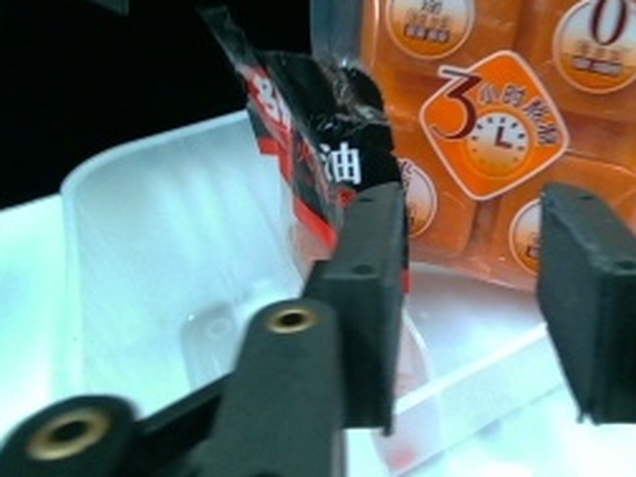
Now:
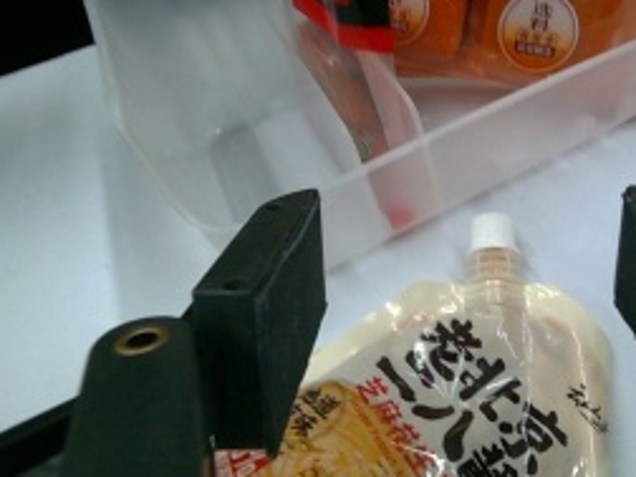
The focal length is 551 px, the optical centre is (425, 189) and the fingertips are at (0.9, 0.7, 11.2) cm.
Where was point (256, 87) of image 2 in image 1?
[240, 267]
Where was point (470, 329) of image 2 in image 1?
out of view
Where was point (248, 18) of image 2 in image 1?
[239, 198]
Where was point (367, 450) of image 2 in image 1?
out of view
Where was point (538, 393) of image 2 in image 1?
out of view
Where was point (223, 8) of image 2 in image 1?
[214, 186]
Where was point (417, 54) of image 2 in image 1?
[421, 247]
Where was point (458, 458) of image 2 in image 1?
out of view
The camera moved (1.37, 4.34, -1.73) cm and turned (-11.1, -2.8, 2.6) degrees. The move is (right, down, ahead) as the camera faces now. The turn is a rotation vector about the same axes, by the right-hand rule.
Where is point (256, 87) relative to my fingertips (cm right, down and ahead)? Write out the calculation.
Same point in image 1: (240, 267)
Lens distortion: small
With the camera's turn undone = (240, 267) rotated by (11.1, 2.8, -2.6) degrees = (272, 167)
Disparity in y = 167 - 87 = 80 px
Pixels from centre = 167 - 189 = -22 px
Depth = (focal length * move down - pixels from centre * move ahead) / disparity = (551 * 4.34 - (-22) * (-1.73)) / 80 = (2391.34 - 38.06) / 80 = 2353.28 / 80 = 29.4 cm
Right of the camera = (x - centre x) * depth / focal length = (256 - 425) * 29.4 / 551 = -9.0 cm
Down from the camera = (y - centre y) * depth / focal length = (87 - 189) * 29.4 / 551 = -5.4 cm
Offset = (right, down, depth) - fingertips = (-9.0, -5.4, 29.4) - (0.9, 0.7, 11.2) = (-9.9, -6.1, 18.2) cm
Between the fingers? no
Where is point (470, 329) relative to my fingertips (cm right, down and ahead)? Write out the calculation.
Same point in image 1: out of view, so can't triangulate
Depth ≈ 18.7 cm
Right of the camera = (x - centre x) * depth / focal length = (470 - 425) * 18.7 / 551 = 1.5 cm
Down from the camera = (y - centre y) * depth / focal length = (329 - 189) * 18.7 / 551 = 4.8 cm
Offset = (right, down, depth) - fingertips = (1.5, 4.8, 18.7) - (0.9, 0.7, 11.2) = (0.6, 4.1, 7.5) cm
Between the fingers? no
